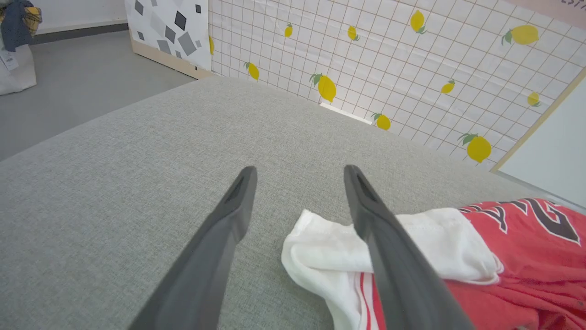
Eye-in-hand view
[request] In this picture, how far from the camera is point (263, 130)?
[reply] ~30.2 cm
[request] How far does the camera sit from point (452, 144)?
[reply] ~81.3 cm
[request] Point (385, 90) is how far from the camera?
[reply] ~81.6 cm
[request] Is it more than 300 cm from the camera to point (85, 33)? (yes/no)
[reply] no
